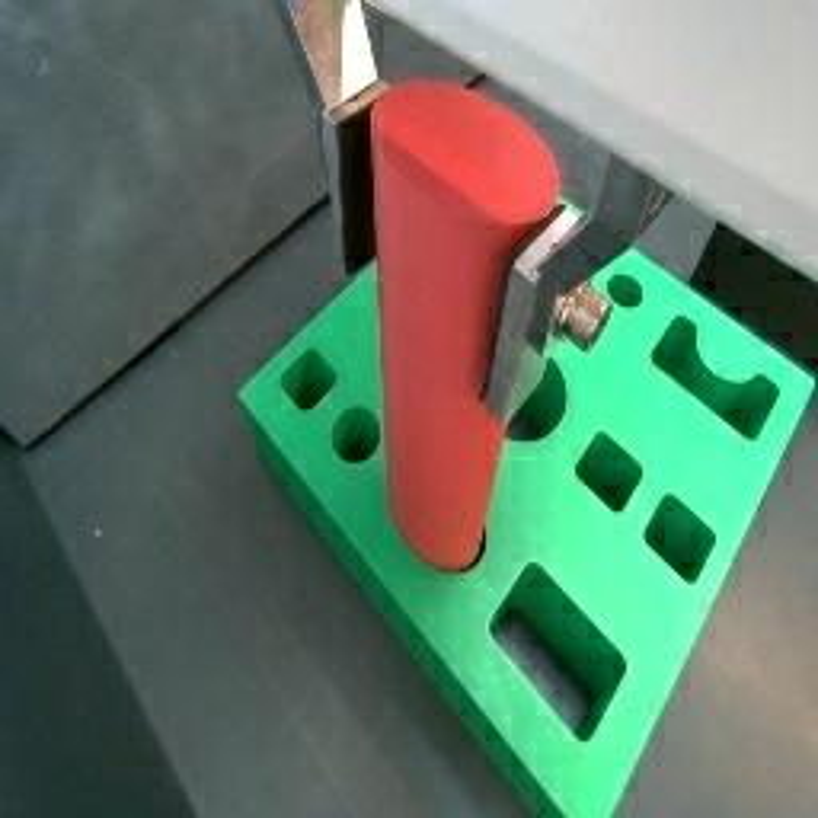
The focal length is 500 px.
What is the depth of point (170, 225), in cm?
35.4
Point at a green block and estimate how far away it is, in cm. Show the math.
Pixel: (637, 474)
Edges: (387, 620), (753, 335)
Size in the image = √((753 − 387)² + (620 − 335)²) = 464 px
Actual size ≈ 24.2 cm
Depth = focal length × actual size ÷ size in the image = 500 × 24.2 ÷ 464 = 26.1 cm
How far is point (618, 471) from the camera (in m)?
0.268
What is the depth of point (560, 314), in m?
0.113
